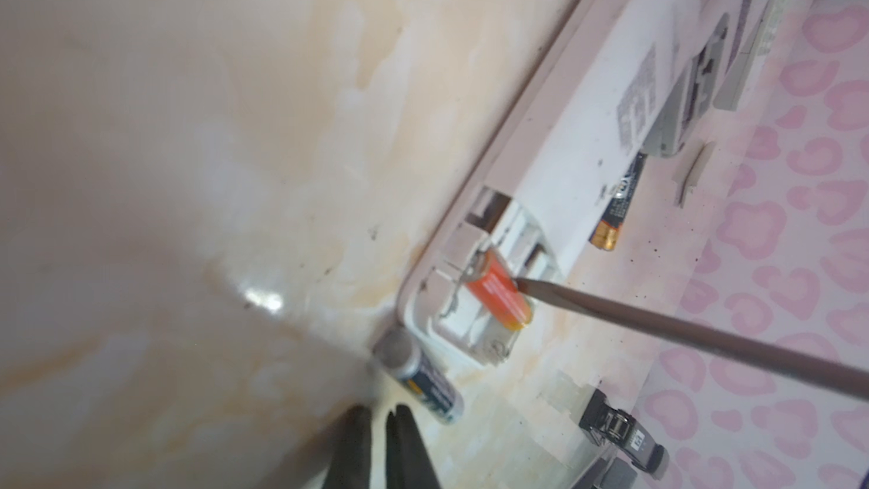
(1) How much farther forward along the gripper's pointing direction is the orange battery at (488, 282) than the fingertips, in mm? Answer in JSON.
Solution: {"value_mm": 12}
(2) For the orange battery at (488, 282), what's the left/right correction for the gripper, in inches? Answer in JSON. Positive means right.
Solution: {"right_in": 1}
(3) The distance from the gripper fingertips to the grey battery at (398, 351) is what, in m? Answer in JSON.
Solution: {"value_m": 0.02}
